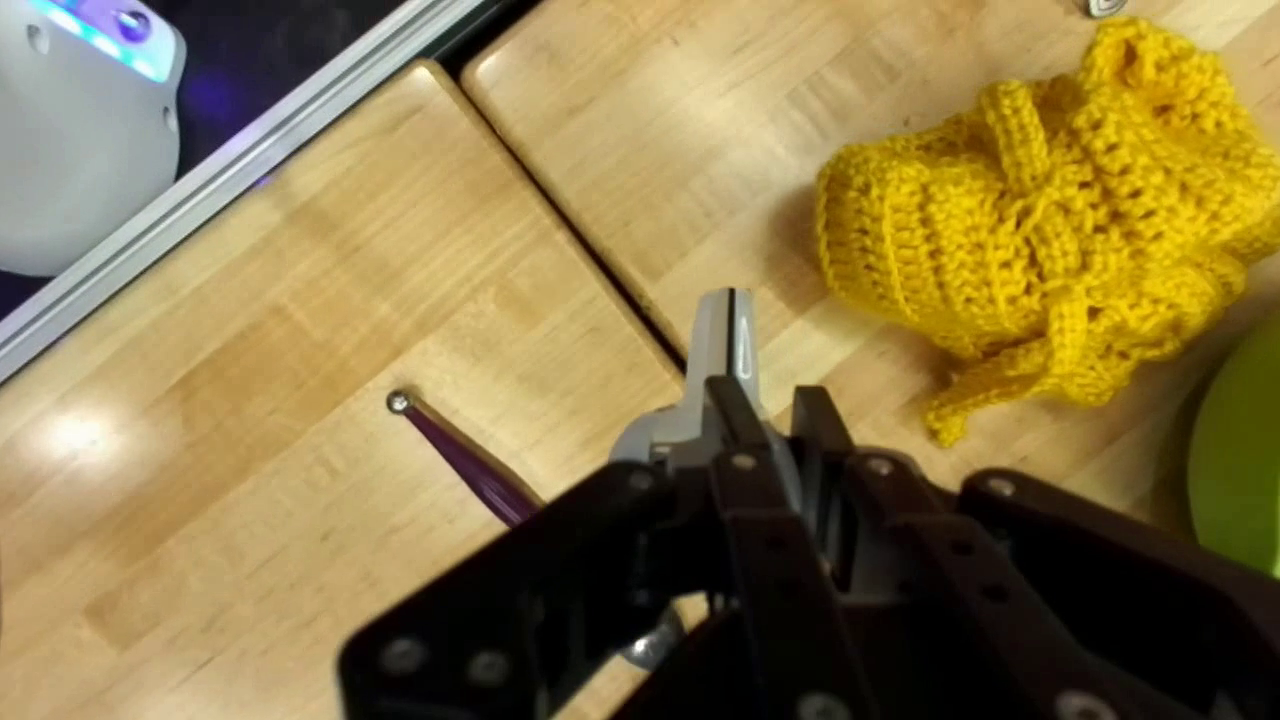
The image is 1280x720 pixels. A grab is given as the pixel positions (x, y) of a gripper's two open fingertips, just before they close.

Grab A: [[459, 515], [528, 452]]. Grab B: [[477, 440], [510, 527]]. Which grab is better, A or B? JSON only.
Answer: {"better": "A", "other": "slips"}

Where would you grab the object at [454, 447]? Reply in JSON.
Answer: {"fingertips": [[384, 384], [535, 521]]}

